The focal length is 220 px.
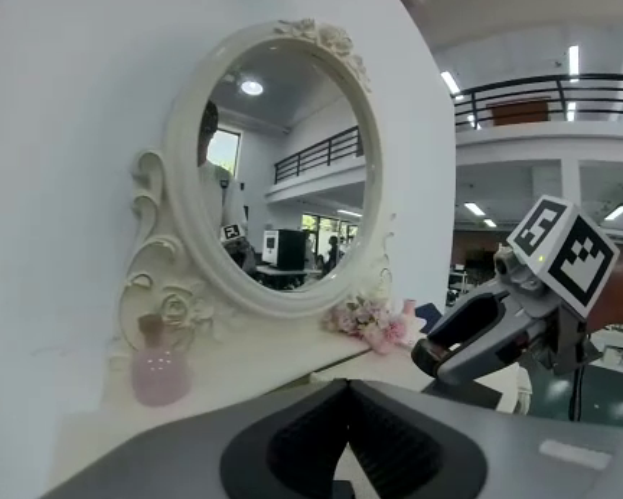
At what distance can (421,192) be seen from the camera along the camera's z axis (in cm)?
78.7

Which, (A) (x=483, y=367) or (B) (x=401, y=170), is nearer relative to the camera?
(A) (x=483, y=367)

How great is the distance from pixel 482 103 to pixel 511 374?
12.666ft

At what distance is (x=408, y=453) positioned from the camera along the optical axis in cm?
5.1

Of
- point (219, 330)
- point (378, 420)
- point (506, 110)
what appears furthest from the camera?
point (506, 110)

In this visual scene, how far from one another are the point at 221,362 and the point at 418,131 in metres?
0.969

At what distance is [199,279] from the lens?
1.098 ft

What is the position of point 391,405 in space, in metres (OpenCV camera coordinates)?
(0.029, 0.060, 0.067)

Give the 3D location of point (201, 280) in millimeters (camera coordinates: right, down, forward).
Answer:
(-178, 46, 336)

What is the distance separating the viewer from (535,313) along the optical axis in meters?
0.113

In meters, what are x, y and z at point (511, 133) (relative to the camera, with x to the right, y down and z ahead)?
(2.409, -1.569, 1.931)

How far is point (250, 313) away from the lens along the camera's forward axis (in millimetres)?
388

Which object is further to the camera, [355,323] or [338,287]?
[338,287]

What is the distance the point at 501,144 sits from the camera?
208.9 cm

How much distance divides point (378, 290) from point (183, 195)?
1.690 ft

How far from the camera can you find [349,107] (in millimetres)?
577

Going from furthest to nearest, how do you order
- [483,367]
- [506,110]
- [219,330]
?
[506,110] → [219,330] → [483,367]

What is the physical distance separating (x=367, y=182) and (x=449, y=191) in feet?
2.346

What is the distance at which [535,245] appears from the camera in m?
0.121

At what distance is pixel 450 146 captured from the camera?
1.047 meters

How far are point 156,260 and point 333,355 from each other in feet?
1.111

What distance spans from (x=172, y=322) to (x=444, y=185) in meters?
1.203

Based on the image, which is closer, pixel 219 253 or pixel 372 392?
pixel 372 392
